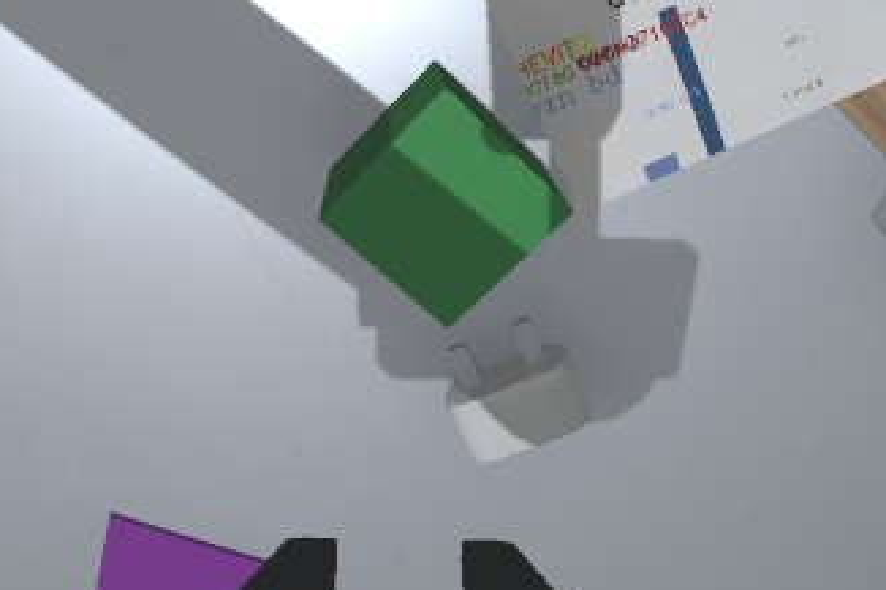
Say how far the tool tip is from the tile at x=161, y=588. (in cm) 25.5
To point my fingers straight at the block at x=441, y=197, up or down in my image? up
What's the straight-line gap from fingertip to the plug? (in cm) 15.7
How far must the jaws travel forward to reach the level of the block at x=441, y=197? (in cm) 11.2
